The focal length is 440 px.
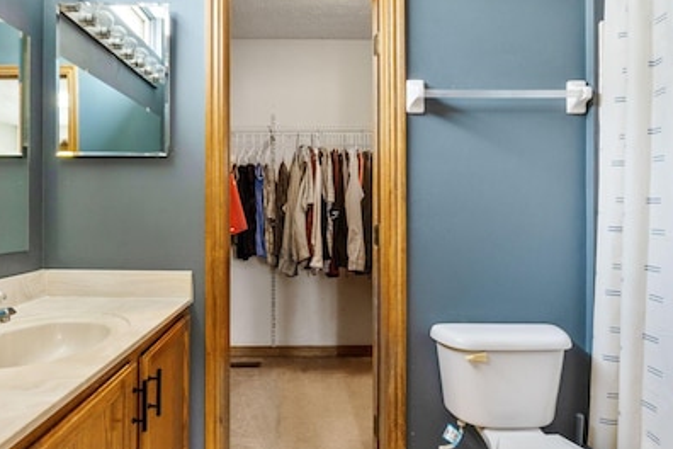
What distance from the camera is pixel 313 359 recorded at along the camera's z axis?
3.29 meters

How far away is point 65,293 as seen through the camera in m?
1.65

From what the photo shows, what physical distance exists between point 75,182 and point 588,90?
6.49 ft

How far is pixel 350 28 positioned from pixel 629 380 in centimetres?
262

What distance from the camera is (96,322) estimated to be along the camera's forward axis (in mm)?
1304

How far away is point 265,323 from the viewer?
3.31 metres

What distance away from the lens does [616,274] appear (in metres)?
1.62

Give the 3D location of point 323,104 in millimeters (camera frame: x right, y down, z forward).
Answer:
(-102, -894, 3252)

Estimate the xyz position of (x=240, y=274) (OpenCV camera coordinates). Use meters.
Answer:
(-0.72, 0.37, 3.29)

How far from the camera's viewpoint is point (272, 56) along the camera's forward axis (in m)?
3.23

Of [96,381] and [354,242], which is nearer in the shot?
[96,381]

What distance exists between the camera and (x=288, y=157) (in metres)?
3.21

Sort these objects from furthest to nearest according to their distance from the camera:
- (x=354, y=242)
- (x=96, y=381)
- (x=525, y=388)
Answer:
(x=354, y=242) → (x=525, y=388) → (x=96, y=381)

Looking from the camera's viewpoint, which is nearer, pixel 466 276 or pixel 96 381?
pixel 96 381

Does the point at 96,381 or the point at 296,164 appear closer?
the point at 96,381

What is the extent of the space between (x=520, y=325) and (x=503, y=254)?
0.27m

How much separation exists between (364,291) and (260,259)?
2.68ft

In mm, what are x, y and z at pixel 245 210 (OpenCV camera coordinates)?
(-641, -105, 3059)

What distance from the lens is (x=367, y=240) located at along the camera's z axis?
307 centimetres

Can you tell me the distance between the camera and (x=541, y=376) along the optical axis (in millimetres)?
1579

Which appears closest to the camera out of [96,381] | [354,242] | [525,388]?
[96,381]

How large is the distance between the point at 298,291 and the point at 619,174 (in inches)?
88.7

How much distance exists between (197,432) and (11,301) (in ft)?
2.65
